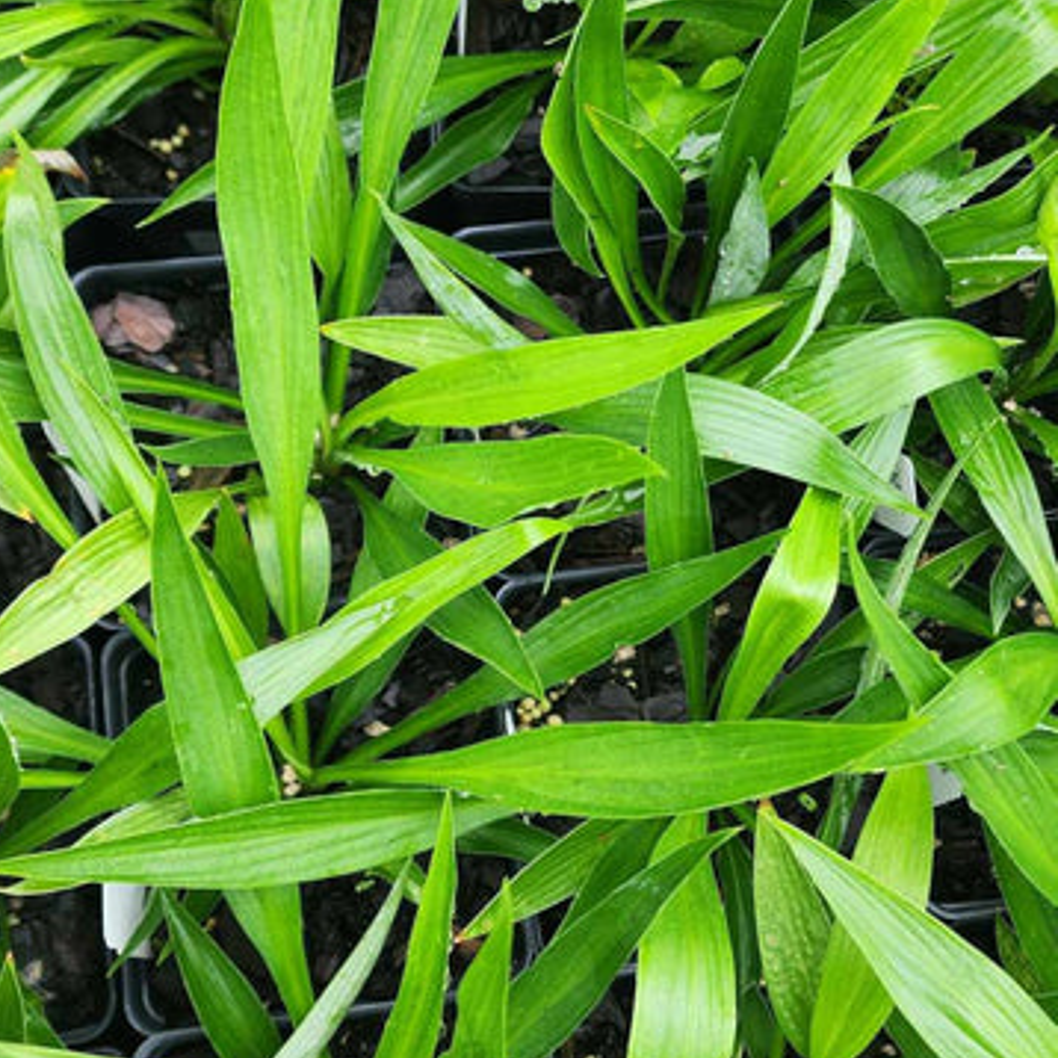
Query: Tell me the width of the black plastic pot at (128, 707) in the real world.
Result: 10.8 cm
Query: Camera-to-black plastic pot at (128, 707) range?
Result: 61.2 cm
Query: What's the camera's distance to the green leaf at (270, 279)?
Result: 50.0 cm
Query: What is the Euclidean distance between the black plastic pot at (128, 707) and the green leaf at (270, 279)?
Result: 15.7 cm
